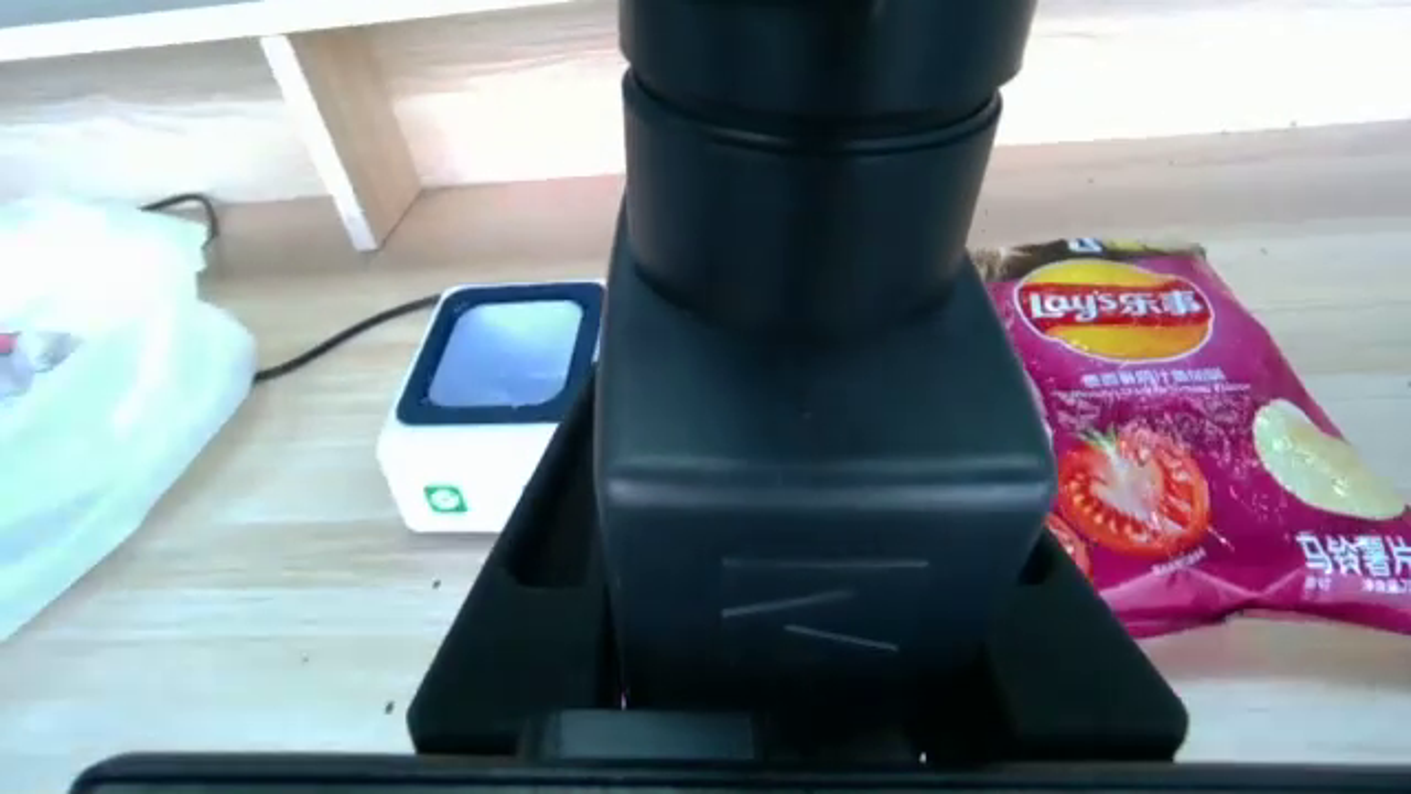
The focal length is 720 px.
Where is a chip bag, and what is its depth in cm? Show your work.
Position in the image: (1167, 420)
Edges: (1011, 249), (1306, 614)
Size in pixels = √((1306 − 1011)² + (614 − 249)²) = 469 px
Real size ≈ 18.3 cm
Depth = focal length × real size / size in pixels = 720 × 18.3 / 469 = 28.1 cm
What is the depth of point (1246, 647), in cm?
23.7
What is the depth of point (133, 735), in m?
0.253
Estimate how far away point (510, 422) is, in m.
0.262
